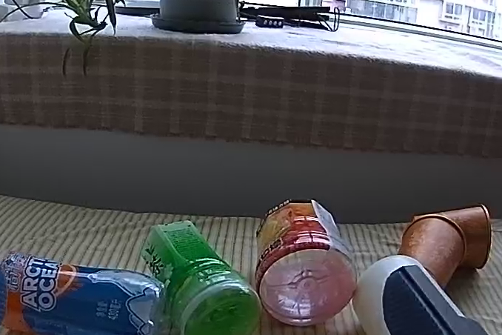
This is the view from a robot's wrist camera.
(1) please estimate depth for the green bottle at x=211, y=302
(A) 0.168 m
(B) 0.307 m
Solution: (B) 0.307 m
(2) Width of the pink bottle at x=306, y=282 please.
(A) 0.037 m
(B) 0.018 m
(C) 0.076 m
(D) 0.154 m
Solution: (C) 0.076 m
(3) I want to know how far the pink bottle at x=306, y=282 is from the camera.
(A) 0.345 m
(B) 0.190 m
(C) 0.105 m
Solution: (A) 0.345 m
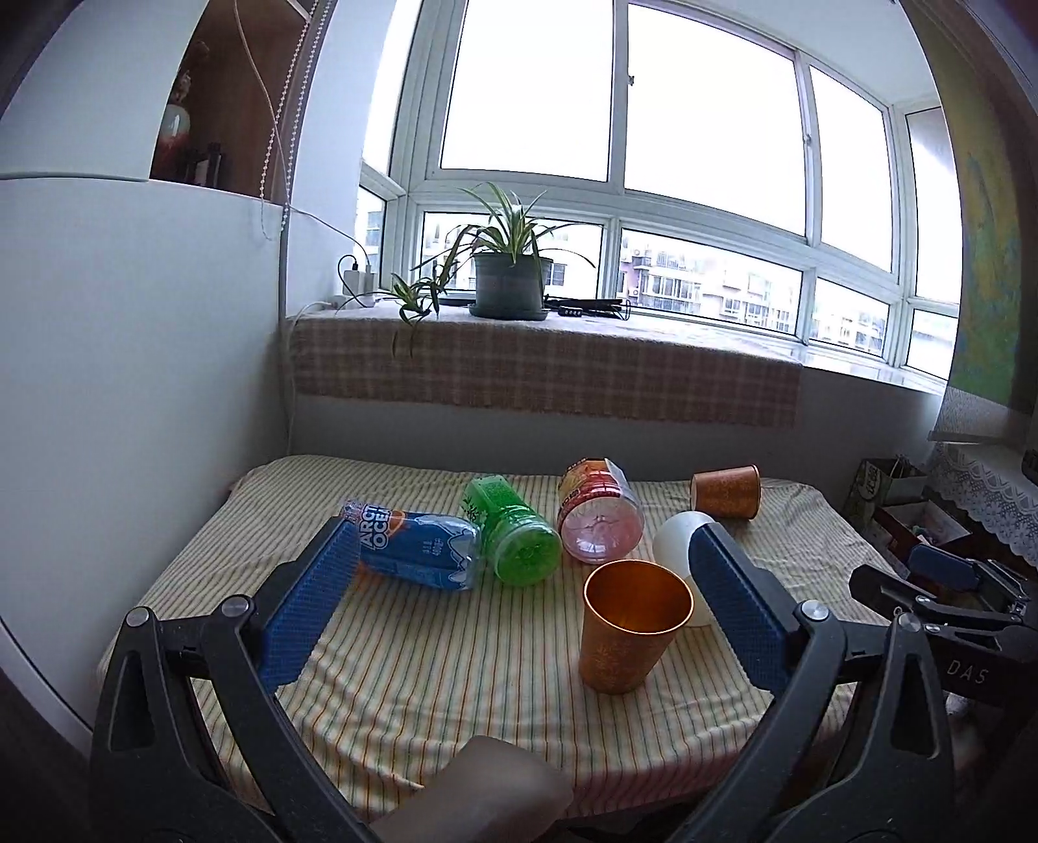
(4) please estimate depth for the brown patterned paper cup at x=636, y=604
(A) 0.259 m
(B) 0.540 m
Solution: (A) 0.259 m
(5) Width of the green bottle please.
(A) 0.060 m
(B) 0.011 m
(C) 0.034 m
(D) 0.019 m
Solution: (A) 0.060 m
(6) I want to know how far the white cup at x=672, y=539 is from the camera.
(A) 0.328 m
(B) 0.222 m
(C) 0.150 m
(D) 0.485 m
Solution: (A) 0.328 m
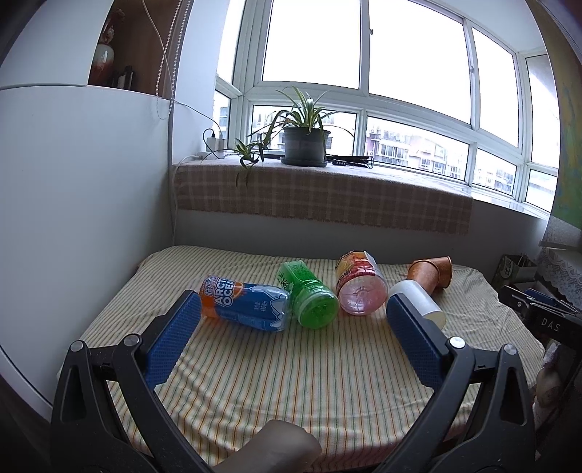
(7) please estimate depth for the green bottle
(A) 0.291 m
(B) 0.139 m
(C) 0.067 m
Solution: (A) 0.291 m
